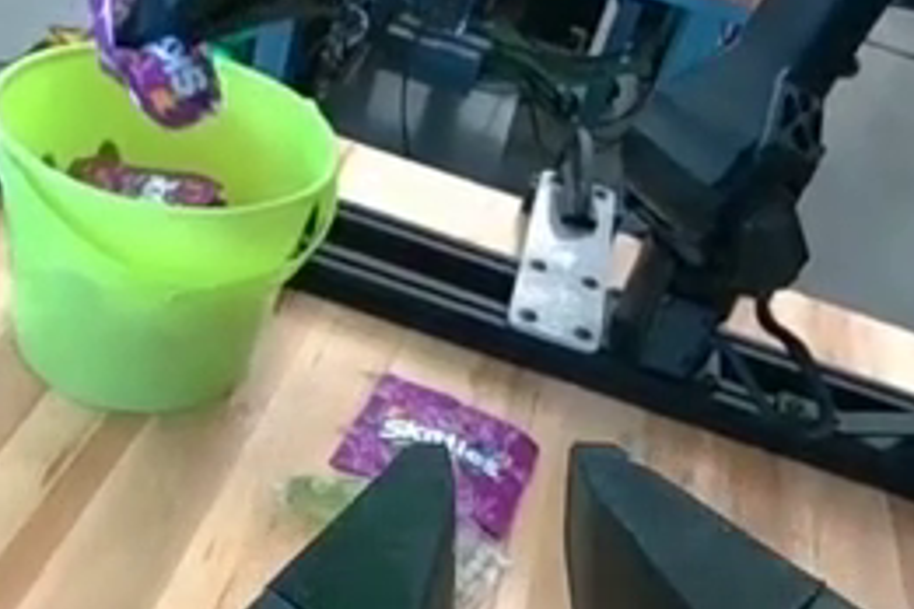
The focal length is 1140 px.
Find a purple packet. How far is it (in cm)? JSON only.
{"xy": [166, 71], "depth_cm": 43.7}
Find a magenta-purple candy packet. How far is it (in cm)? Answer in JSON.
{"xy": [446, 421], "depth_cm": 54.2}
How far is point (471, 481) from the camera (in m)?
0.511
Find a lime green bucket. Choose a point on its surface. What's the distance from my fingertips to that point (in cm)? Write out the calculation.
Where the fingertips would meet: pixel (522, 501), depth ~ 11.0 cm
Lime green bucket: pixel (141, 292), depth ~ 43.6 cm
Forward = object depth - fingertip depth = 43.6 - 11.0 = 32.6 cm
Right of the fingertips ~ -11.6 cm
Down from the fingertips ~ -2.3 cm
Distance = sqrt(forward**2 + right**2 + down**2) = sqrt(32.6**2 + (-11.6)**2 + (-2.3)**2) = 34.7 cm
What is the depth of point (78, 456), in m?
0.467
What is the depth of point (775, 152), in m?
0.511
